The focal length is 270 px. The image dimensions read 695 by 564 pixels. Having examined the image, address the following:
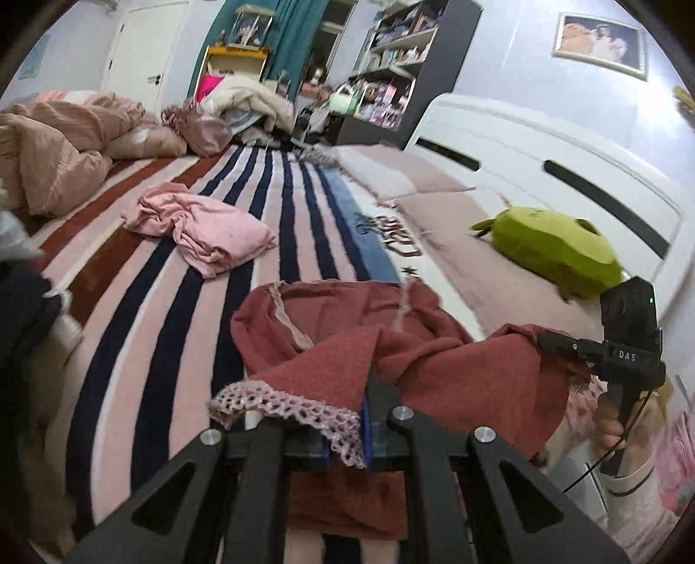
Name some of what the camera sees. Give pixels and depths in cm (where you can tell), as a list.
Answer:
- dark red knit garment (356, 334)
- pink pillow (456, 242): 57.9 cm
- green plush toy (552, 242): 43.7 cm
- striped bedspread (182, 303): 27.7 cm
- pink lace hem (282, 401)
- crumpled pink garment (203, 229): 34.3 cm

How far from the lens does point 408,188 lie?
2.846ft

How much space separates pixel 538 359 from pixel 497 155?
39.52 inches

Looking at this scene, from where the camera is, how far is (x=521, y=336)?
195 millimetres

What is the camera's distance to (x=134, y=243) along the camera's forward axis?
326 millimetres

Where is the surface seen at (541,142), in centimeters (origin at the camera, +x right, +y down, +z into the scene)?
(71.1, -55.0, 65.5)

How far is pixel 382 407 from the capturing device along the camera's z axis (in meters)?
0.079

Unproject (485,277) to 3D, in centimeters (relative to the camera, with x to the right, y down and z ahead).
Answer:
(27.7, -3.3, 47.8)

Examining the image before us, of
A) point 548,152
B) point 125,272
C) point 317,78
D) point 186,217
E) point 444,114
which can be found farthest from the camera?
point 317,78

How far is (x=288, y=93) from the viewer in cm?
209.0

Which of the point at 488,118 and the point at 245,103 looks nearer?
the point at 488,118

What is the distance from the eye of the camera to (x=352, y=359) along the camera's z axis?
0.330 feet

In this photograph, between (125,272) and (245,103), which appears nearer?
(125,272)

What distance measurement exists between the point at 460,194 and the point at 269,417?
90.9cm

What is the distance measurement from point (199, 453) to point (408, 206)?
2.709 ft

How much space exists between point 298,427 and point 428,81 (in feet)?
5.795

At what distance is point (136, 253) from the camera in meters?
0.311

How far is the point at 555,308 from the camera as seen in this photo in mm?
393
